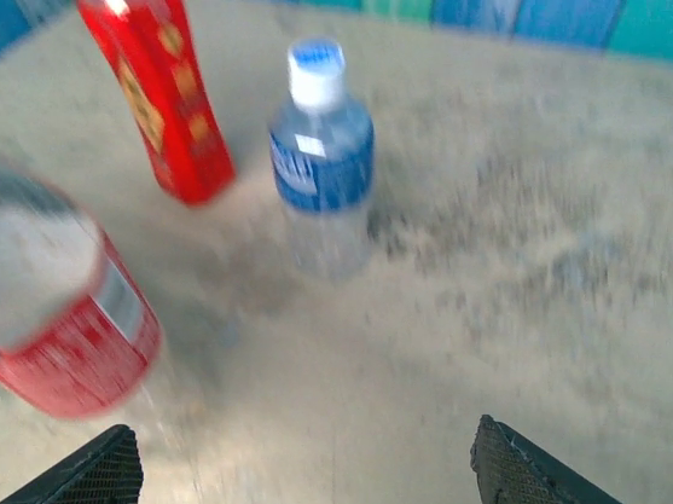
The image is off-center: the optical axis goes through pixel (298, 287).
### vector from the fingertips to the red bottle, camera axes (x right, y forward, z up), in meters?
[-0.101, 0.202, 0.192]

### Along the camera's axes (x right, y forward, z up), how many meters is the blue label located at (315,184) from the gripper's fingertips in x, in y, and in z? Make each value positive if it lies on that axis's positive side of the fingertips.
[0.009, 0.187, 0.094]

